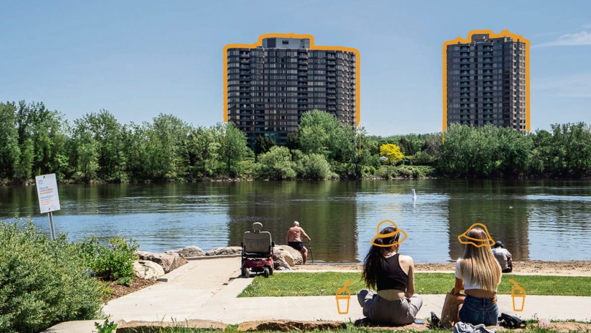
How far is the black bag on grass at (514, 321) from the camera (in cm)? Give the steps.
Edges: (498, 318), (526, 326)
True size ≈ 40.4 cm
Size in the image = √((526 − 498)² + (326 − 318)²) = 29 px
Focal length ≈ 550 px
Depth = focal length × true size / size in the image = 550 × 40.4 / 29 = 766.2 cm
